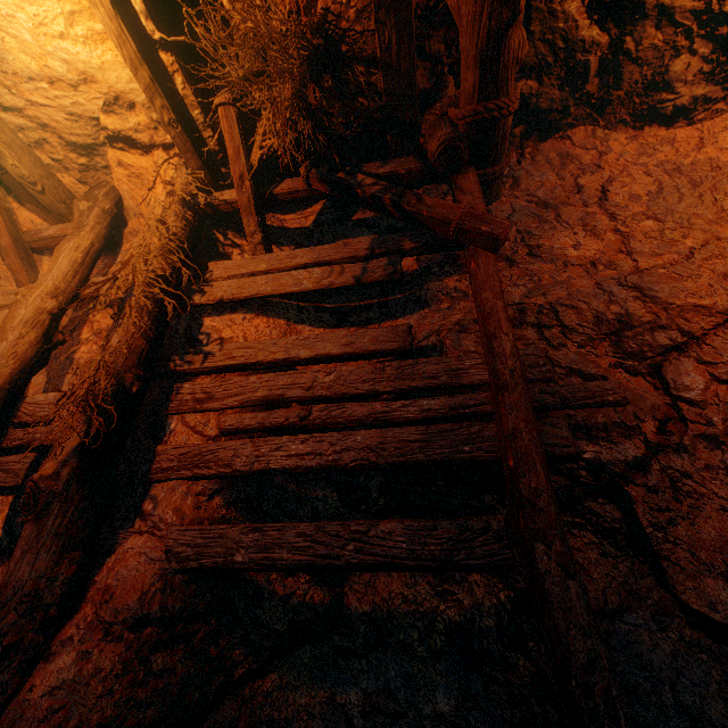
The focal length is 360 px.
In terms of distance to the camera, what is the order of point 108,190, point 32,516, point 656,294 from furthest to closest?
point 108,190 → point 656,294 → point 32,516

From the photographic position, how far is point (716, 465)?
6.91 ft

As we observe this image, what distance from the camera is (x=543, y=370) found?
2.30 meters

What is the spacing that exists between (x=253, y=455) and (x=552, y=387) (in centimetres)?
193

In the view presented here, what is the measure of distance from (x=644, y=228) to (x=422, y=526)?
308cm

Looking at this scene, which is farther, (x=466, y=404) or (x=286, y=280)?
(x=286, y=280)

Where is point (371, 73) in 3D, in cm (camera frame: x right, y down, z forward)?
(6, -254, 318)

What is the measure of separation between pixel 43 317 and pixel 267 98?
2.64 m

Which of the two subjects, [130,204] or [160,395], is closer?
[160,395]

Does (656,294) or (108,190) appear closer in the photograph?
(656,294)

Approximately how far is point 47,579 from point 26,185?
3.72m

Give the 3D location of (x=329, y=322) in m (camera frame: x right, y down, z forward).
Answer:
(-0.32, -0.38, 3.31)

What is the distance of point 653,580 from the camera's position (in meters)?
1.85

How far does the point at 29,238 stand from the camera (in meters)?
3.85

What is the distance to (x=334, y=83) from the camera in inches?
126

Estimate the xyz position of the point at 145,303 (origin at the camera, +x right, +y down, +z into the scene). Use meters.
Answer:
(-1.71, -0.47, 2.84)

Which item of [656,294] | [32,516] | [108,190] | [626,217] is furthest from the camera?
[108,190]

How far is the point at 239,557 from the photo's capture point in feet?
6.68

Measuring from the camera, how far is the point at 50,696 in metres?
1.65

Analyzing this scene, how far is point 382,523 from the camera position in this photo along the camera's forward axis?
199 centimetres

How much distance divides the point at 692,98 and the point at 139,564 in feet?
18.4

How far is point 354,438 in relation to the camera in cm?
229

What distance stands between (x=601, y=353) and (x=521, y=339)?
0.55 metres
